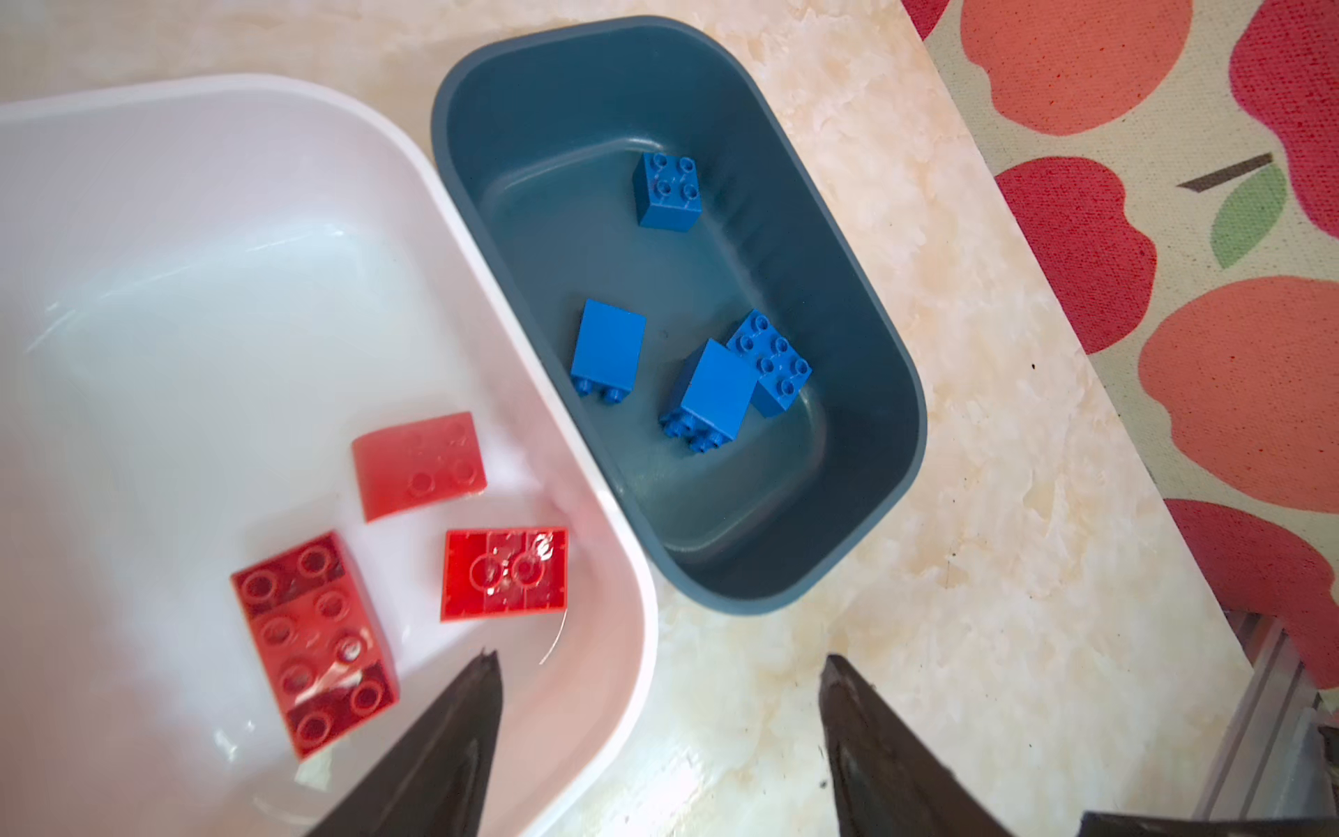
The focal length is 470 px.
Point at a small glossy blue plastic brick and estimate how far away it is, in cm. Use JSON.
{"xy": [667, 193], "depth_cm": 25.4}
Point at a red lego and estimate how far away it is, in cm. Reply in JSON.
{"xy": [314, 626], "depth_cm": 16.6}
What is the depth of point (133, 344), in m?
0.178
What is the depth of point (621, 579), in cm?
17.9
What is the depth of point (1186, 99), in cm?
35.2
